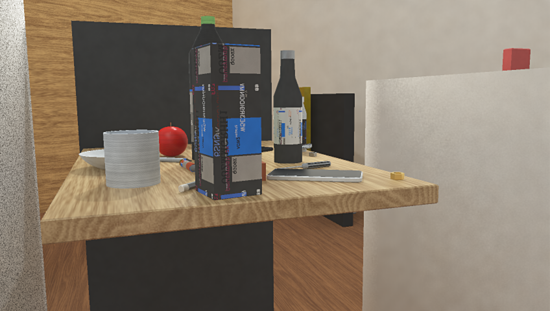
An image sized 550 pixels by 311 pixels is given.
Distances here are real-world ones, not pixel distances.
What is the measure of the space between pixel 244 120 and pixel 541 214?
68.6 centimetres

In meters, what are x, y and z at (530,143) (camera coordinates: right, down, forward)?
(0.533, -0.025, 0.938)

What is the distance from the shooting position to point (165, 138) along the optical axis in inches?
40.36

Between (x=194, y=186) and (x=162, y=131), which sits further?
(x=162, y=131)

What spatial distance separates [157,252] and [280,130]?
67.4cm

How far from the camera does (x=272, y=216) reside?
1.995 feet

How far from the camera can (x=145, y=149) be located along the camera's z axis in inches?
27.30

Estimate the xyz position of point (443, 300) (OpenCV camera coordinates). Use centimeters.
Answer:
(45.6, 39.4, 122.1)

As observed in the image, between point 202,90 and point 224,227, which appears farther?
point 224,227

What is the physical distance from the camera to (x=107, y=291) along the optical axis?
4.381 feet

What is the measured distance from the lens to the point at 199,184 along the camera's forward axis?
2.129 feet

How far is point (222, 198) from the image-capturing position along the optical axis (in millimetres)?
607

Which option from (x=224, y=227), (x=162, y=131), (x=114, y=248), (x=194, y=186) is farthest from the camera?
(x=224, y=227)

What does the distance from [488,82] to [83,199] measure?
890 millimetres

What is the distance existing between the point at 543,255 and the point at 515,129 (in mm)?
267

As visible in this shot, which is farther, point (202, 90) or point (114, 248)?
point (114, 248)

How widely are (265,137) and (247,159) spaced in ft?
2.718

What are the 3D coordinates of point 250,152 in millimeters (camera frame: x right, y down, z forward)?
(-33, -4, 620)

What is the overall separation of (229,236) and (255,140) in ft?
2.875

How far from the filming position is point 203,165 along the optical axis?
0.629 m

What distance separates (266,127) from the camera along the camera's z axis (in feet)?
4.731

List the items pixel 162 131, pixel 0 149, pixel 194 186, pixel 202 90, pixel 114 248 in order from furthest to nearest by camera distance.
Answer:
pixel 114 248, pixel 162 131, pixel 0 149, pixel 194 186, pixel 202 90

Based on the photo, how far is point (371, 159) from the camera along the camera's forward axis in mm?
1524
